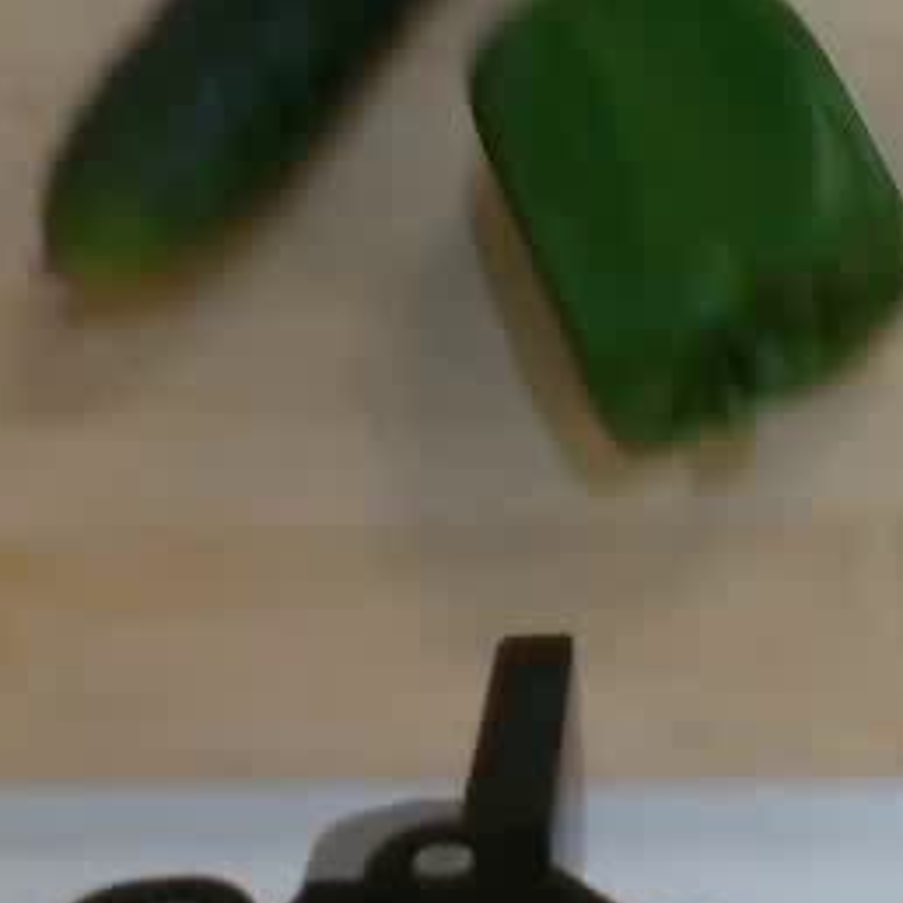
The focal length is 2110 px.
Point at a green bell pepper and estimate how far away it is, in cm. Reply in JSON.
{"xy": [708, 208], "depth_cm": 35.6}
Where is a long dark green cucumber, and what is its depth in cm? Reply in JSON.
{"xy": [288, 5], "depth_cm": 39.8}
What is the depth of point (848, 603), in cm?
39.8
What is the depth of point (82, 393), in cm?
43.0
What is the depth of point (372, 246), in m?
0.43
